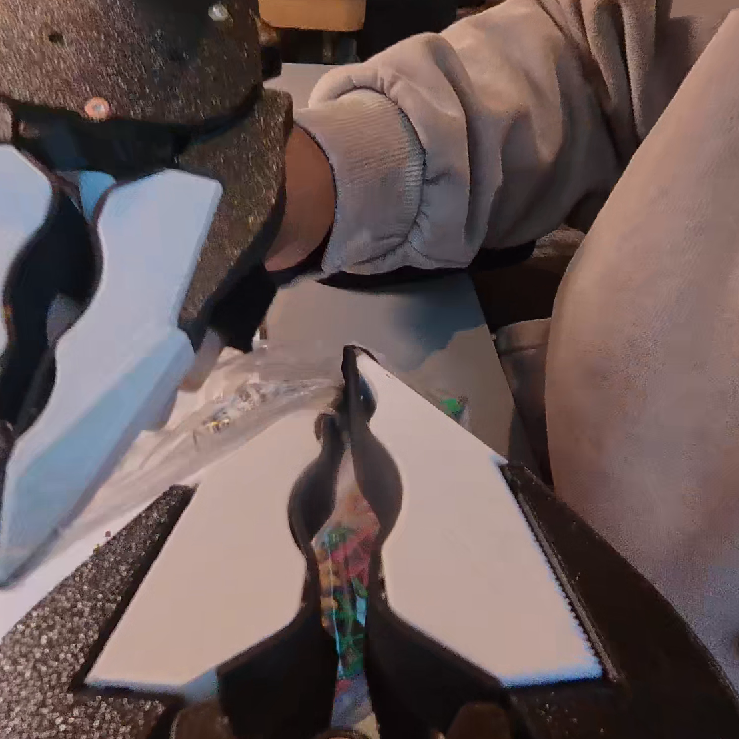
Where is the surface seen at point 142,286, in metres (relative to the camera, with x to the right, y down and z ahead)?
(-0.052, -0.018, 0.123)

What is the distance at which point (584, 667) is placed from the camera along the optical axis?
0.205ft

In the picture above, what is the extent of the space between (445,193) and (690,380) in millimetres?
144

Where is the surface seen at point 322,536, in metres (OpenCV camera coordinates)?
(-0.021, 0.074, 0.226)

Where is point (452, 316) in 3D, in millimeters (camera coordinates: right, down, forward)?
(51, -30, 344)

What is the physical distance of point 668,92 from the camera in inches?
10.93

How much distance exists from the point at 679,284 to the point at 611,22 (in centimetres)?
15.8

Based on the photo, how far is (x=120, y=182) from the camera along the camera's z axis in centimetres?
13.3

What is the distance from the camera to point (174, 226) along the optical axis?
130mm

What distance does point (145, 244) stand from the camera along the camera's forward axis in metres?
0.127

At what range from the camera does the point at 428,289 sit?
0.362m

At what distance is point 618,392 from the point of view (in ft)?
0.693

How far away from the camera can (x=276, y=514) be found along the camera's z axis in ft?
0.281

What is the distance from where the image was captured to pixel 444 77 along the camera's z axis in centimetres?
27.5
